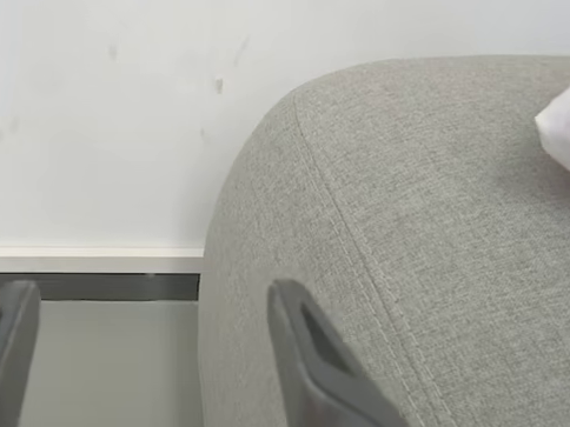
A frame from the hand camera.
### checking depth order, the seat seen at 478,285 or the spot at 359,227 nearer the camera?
the seat seen at 478,285

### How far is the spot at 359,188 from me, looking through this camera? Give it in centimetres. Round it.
26cm

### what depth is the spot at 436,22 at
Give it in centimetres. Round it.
50cm

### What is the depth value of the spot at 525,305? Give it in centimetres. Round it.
19cm

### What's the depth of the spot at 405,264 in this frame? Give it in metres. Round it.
0.22m

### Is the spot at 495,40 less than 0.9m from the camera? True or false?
true

